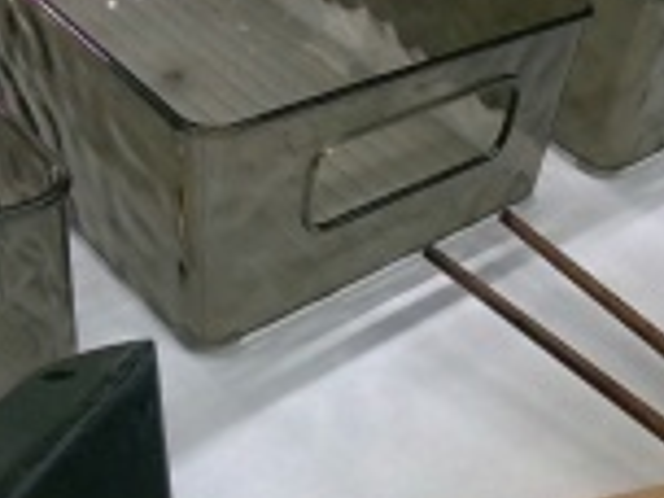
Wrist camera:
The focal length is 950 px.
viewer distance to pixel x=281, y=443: 25.6 cm
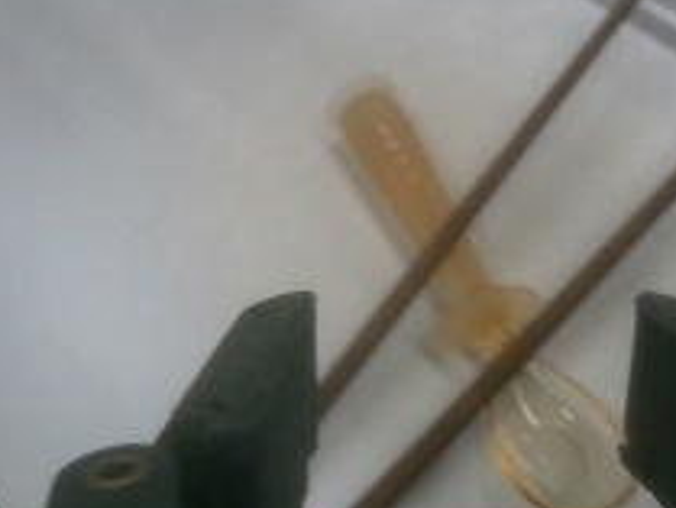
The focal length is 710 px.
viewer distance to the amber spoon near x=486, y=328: 17.2 cm
